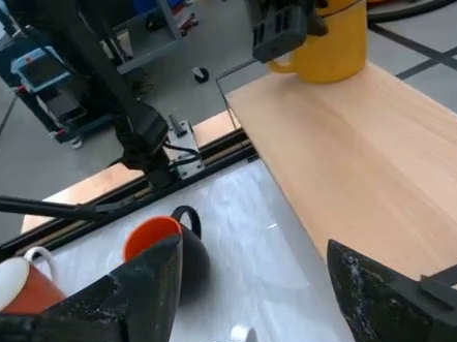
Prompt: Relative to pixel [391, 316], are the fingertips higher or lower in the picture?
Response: The fingertips are higher in the picture.

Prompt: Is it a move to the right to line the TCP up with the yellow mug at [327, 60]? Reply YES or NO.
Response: YES

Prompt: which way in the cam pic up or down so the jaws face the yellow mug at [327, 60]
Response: Camera frame says up.

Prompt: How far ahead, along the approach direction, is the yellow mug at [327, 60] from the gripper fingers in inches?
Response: 14.3 inches along the approach axis.

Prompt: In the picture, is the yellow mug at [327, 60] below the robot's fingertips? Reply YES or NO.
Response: NO.

